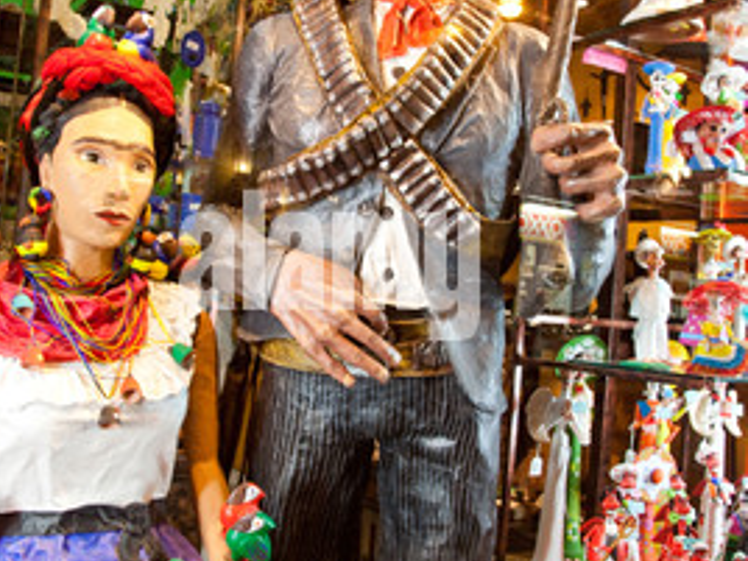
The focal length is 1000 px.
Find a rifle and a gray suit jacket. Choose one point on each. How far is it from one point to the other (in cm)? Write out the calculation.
Rifle: pixel (556, 60), depth ≈ 129.1 cm
Gray suit jacket: pixel (353, 210), depth ≈ 138.1 cm
Gap across the image ≈ 32.0 cm
Depth gap = 138.1 - 129.1 = 9.0 cm
Distance = √(gap across the image² + depth gap²) = √(32.0² + 9.0²) = 33.2 cm
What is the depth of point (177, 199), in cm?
161.1
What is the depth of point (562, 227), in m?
1.28
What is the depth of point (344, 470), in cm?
145.9
